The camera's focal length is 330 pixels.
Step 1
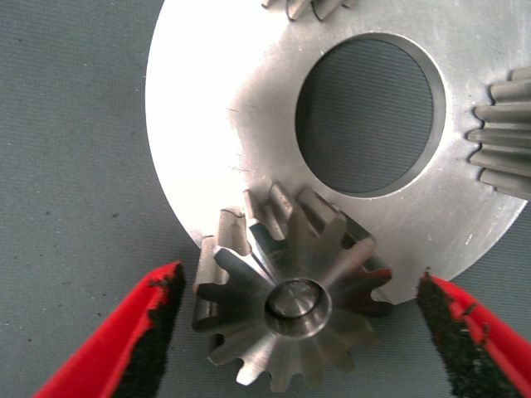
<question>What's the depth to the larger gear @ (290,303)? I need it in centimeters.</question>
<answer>8.5</answer>
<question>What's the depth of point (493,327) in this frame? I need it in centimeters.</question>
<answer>7.0</answer>
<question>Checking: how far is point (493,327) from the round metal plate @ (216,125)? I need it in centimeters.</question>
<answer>8.6</answer>
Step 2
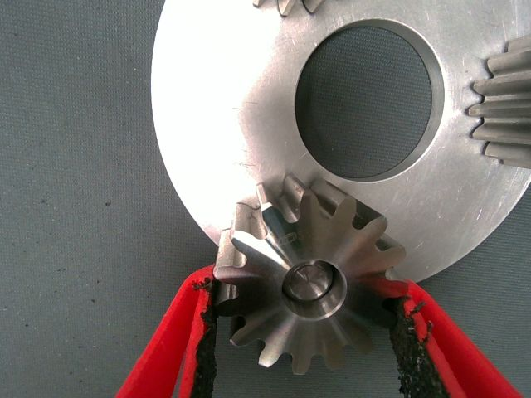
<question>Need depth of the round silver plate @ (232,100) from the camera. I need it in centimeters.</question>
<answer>9.8</answer>
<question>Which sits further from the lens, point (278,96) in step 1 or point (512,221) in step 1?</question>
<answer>point (512,221) in step 1</answer>
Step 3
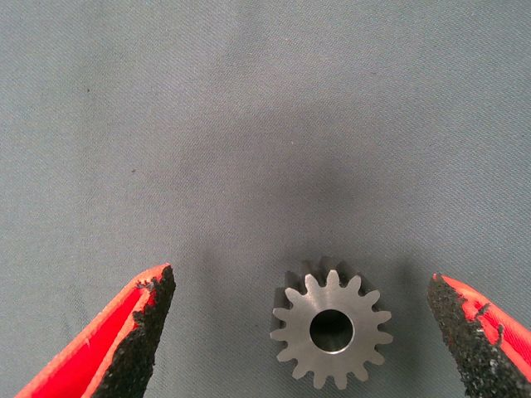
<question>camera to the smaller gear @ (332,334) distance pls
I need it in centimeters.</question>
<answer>12.2</answer>
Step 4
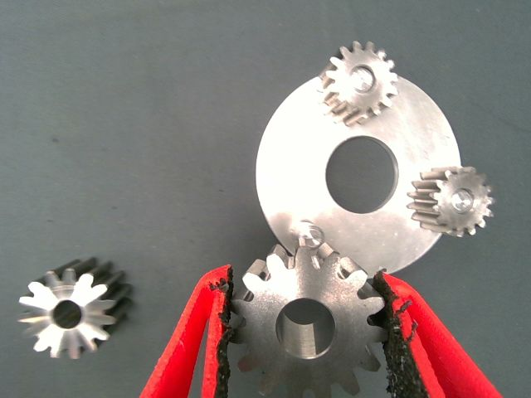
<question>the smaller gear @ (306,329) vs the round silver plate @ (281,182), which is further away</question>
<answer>round silver plate</answer>
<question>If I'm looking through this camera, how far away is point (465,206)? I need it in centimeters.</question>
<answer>18.9</answer>
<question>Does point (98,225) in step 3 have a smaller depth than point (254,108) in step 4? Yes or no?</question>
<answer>yes</answer>
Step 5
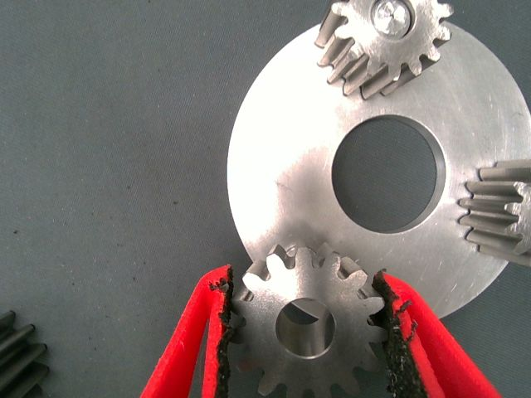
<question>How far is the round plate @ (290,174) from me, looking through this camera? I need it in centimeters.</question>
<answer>13.4</answer>
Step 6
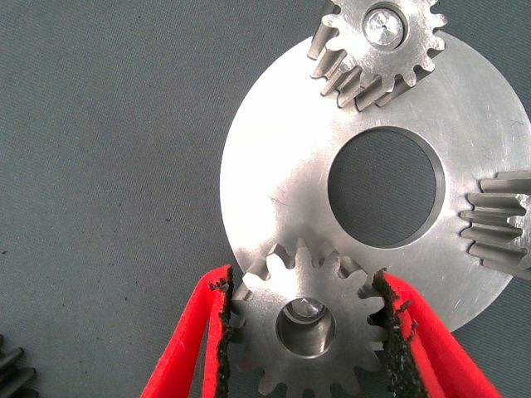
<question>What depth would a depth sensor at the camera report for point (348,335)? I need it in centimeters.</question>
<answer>8.0</answer>
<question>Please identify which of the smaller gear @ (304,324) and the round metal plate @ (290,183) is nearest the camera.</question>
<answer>smaller gear</answer>
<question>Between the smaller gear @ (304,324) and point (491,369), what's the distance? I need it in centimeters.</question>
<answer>11.4</answer>
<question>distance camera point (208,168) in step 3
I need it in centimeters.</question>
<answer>13.8</answer>
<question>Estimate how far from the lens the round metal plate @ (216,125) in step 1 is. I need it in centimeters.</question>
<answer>9.5</answer>
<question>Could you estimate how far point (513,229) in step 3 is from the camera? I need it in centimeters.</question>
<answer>13.6</answer>
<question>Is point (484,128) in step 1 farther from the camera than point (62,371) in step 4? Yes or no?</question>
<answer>no</answer>
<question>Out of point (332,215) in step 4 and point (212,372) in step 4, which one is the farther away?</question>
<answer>point (332,215) in step 4</answer>
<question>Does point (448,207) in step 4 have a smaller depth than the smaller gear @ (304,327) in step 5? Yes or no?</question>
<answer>no</answer>
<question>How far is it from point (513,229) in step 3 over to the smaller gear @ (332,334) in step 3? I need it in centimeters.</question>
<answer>9.0</answer>
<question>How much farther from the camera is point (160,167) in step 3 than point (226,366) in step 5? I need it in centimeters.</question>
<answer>6.8</answer>
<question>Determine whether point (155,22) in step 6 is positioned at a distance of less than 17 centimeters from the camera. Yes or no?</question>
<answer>yes</answer>
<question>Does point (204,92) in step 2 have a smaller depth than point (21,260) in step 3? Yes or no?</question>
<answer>yes</answer>
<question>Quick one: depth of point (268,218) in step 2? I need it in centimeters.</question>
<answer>7.8</answer>
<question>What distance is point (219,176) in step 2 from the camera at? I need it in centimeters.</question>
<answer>10.4</answer>
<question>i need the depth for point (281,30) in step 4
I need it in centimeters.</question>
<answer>21.1</answer>
